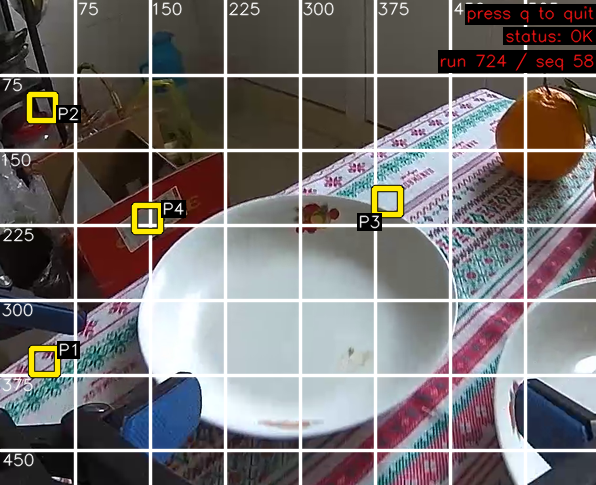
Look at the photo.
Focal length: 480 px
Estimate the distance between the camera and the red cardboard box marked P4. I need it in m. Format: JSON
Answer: {"answer_m": 0.842}
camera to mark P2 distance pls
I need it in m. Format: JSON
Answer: {"answer_m": 1.346}
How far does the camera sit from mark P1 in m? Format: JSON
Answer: {"answer_m": 0.290}
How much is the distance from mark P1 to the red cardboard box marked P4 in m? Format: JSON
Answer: {"answer_m": 0.573}
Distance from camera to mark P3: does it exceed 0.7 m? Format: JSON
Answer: {"answer": false}
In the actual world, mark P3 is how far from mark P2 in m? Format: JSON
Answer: {"answer_m": 1.365}
